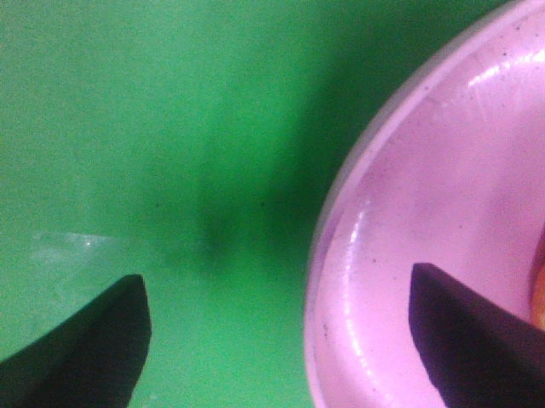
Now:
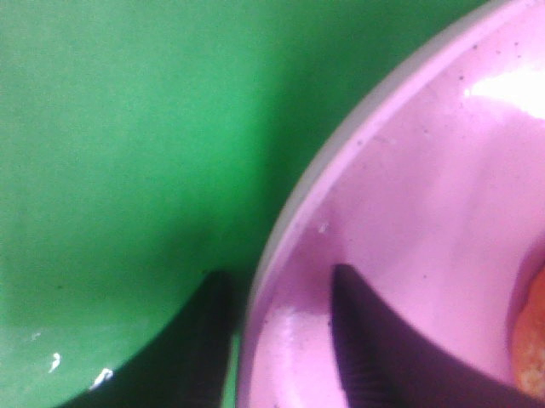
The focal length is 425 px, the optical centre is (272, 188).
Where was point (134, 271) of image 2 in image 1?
[225, 200]
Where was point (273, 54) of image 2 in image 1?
[350, 32]
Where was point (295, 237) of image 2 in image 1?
[355, 180]
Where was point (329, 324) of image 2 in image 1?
[374, 258]
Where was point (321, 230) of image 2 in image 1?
[376, 176]
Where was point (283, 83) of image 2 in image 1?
[355, 55]
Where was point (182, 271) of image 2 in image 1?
[261, 204]
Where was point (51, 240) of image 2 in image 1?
[167, 169]
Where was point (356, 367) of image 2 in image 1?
on the gripper
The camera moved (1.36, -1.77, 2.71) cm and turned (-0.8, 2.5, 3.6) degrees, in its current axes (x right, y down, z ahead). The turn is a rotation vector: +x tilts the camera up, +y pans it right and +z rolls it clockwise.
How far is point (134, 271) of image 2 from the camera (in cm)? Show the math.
Same point in image 1: (225, 200)
Lens distortion: small
Corrected for the turn = (225, 200) rotated by (0.8, -2.5, -3.6) degrees = (207, 198)
Disparity in x = 207 - 134 = 73 px
Pixels from centre = 207 - 272 = -65 px
Depth = (focal length * move right - pixels from centre * move ahead) / disparity = (425 * 1.36 - (-65) * 2.71) / 73 = (578 - (-176.15)) / 73 = 754.15 / 73 = 10.3 cm
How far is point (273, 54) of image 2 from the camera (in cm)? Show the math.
Same point in image 1: (350, 32)
Lens distortion: small
Corrected for the turn = (350, 32) rotated by (0.8, -2.5, -3.6) degrees = (321, 22)
Disparity in x = 321 - 273 = 48 px
Pixels from centre = 321 - 272 = 49 px
Depth = (focal length * move right - pixels from centre * move ahead) / disparity = (425 * 1.36 - 49 * 2.71) / 48 = (578 - 132.79) / 48 = 445.21 / 48 = 9.3 cm
